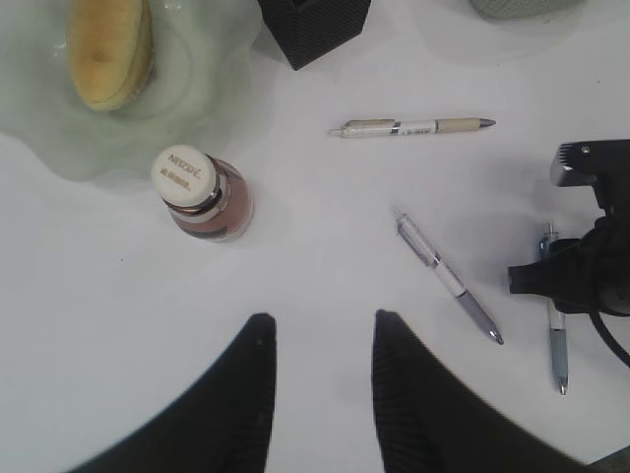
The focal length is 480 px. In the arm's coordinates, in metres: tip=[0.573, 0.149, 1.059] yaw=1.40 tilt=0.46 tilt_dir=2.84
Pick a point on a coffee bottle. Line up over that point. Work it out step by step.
Coffee bottle: pixel (201, 191)
Spot straight below the gripper: (295, 288)
Error right in the picture ≈ -0.055 m
Error up in the picture ≈ 0.059 m
Picture right, in the arm's axes = (cos(yaw), sin(yaw)) = (cos(1.40), sin(1.40)) = (0.170, 0.985)
Picture up, in the arm's axes = (-sin(yaw), cos(yaw)) = (-0.985, 0.170)
Move = error right × picture right + error up × picture up = -0.055 × (0.170, 0.985) + 0.059 × (-0.985, 0.170) = (-0.067, -0.044) m
New position = tip + move = (0.573, 0.149) + (-0.067, -0.044) = (0.506, 0.105) m
Distance to move = √((-0.067)² + (-0.044)²) = 0.080 m
Lined up before the move (within 0.02 m)? 0.080 ≥ 0.02, so no
